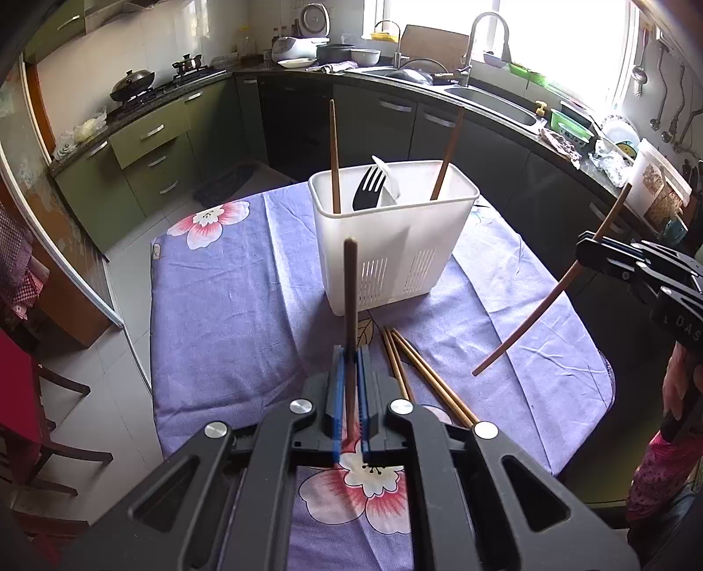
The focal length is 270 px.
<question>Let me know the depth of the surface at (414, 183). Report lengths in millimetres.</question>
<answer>Roughly 252 millimetres</answer>
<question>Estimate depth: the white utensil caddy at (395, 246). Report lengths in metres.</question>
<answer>Roughly 0.23 metres</answer>
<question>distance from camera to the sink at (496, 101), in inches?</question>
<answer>Roughly 33 inches</answer>
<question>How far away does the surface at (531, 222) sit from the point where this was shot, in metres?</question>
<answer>Roughly 0.73 metres</answer>
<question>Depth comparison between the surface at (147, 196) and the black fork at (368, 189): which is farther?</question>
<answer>The surface at (147, 196)</answer>
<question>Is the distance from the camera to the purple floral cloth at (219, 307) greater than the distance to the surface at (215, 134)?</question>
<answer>No</answer>
